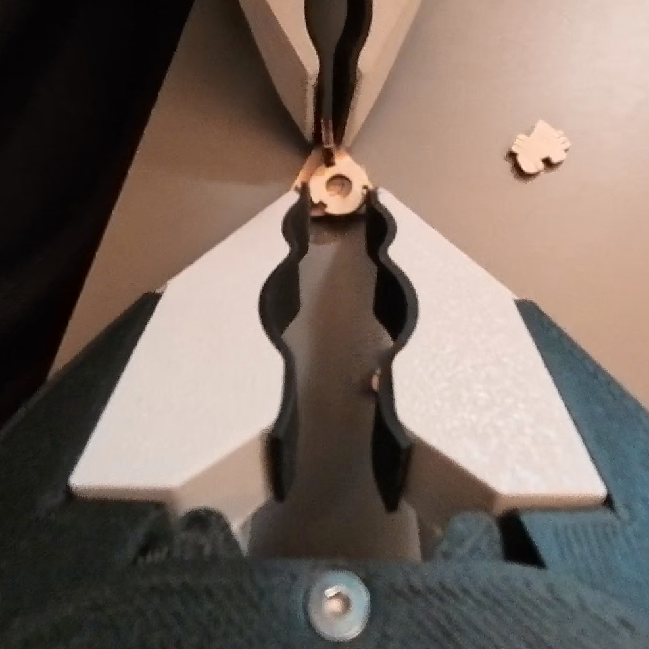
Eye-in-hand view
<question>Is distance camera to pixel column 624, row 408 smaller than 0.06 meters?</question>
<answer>No.</answer>
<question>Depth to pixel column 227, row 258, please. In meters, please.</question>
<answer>0.103</answer>
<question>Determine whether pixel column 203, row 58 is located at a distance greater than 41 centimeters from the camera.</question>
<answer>No.</answer>
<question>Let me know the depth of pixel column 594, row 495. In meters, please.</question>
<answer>0.067</answer>
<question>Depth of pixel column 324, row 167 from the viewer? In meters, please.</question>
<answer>0.153</answer>
